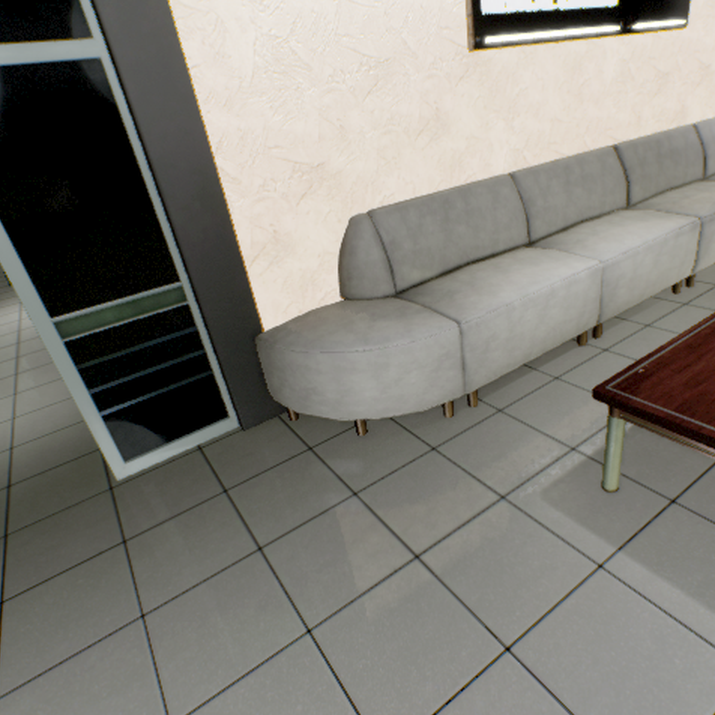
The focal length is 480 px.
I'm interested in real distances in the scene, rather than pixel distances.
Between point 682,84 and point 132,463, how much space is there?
5.49m

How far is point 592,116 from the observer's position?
3.82 m

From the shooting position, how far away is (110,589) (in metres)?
2.11

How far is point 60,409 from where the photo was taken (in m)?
3.77

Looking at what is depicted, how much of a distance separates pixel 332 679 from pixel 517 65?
3.72 metres

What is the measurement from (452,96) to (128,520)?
313cm

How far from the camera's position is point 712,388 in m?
1.74

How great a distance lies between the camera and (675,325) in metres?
3.28

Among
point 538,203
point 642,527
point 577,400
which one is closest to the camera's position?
point 642,527

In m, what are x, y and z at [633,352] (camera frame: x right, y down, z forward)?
(1.83, -0.03, 3.06)

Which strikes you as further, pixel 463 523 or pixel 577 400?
pixel 577 400

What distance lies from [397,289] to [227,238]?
101 centimetres

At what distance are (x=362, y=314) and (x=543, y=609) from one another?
1670 millimetres

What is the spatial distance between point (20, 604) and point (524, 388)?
2.74 m

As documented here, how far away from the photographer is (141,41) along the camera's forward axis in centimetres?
221

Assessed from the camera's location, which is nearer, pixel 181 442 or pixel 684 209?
pixel 181 442

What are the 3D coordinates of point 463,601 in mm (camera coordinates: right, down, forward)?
(397, 907, 1729)

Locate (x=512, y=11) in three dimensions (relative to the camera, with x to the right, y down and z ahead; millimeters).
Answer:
(990, -2177, 3039)

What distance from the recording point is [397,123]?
9.75 feet

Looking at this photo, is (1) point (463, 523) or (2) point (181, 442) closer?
(1) point (463, 523)

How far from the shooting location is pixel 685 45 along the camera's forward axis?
4.16 m

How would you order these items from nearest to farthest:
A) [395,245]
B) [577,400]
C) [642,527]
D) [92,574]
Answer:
[642,527] < [92,574] < [577,400] < [395,245]

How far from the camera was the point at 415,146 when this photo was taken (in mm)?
3085
